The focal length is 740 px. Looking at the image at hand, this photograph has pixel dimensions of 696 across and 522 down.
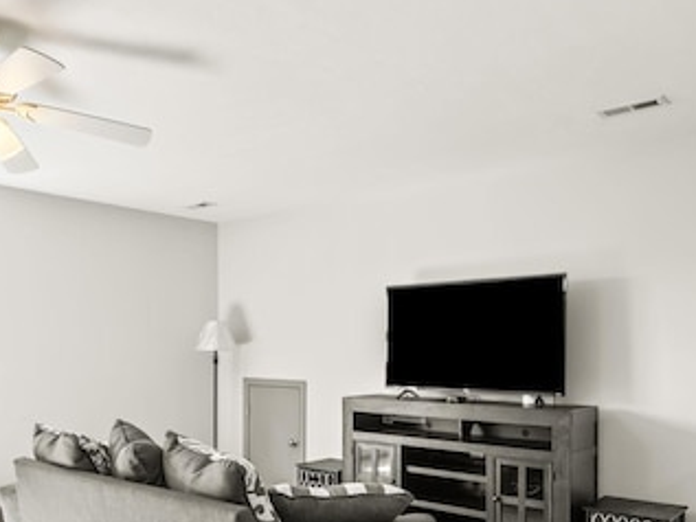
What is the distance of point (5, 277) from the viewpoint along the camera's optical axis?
5184 mm

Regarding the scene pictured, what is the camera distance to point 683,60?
331 centimetres

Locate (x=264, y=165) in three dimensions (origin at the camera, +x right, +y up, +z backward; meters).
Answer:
(-0.55, 0.60, -4.83)

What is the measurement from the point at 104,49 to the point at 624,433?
3.54 meters

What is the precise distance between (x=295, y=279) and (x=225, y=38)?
350cm

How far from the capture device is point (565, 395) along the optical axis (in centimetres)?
471

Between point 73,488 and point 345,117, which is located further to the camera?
point 345,117

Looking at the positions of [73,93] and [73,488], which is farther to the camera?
[73,93]

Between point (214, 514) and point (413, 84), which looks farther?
point (413, 84)

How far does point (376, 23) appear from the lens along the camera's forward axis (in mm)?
2825

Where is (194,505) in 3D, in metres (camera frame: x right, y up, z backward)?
(-0.49, -0.78, -2.28)

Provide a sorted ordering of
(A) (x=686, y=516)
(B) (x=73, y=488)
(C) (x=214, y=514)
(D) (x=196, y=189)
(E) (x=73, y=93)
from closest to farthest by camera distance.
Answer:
(C) (x=214, y=514), (B) (x=73, y=488), (E) (x=73, y=93), (A) (x=686, y=516), (D) (x=196, y=189)

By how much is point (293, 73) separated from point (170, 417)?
12.7 feet

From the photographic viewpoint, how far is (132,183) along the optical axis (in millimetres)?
5208

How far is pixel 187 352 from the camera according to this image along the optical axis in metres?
6.49

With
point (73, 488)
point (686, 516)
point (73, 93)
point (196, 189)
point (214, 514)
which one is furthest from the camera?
point (196, 189)

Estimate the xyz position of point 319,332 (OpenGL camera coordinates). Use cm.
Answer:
(-25, -59, -603)

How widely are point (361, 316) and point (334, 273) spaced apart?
17.4 inches

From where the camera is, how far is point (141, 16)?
2.67 m

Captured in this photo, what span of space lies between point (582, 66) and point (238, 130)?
1728 mm

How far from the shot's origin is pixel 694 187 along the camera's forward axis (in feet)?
14.4

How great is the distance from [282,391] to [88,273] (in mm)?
1866

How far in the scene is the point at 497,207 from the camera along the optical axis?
16.9 feet
